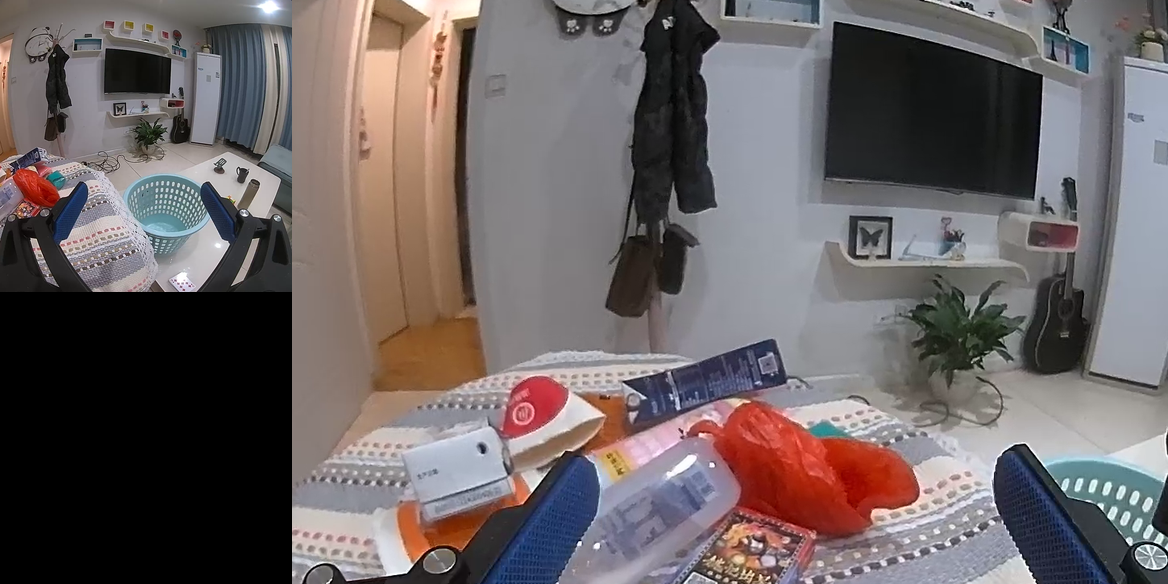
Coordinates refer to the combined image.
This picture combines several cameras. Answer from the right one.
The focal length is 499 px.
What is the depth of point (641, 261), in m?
1.467
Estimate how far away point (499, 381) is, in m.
0.456
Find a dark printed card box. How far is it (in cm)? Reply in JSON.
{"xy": [746, 578], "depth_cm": 24.8}
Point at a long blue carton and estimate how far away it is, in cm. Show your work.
Position in the image: (708, 380)
Endpoints: (627, 407), (782, 359)
Size in pixels = sqrt((782 - 627)^2 + (407 - 359)^2) = 162 px
Physical size ≈ 13.1 cm
Depth = focal length * physical size / size in pixels = 499 * 13.1 / 162 = 40.4 cm
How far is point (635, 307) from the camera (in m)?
1.489
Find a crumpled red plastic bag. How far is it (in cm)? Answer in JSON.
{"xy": [813, 469], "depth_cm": 29.7}
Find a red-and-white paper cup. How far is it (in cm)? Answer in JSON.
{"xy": [546, 421], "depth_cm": 35.6}
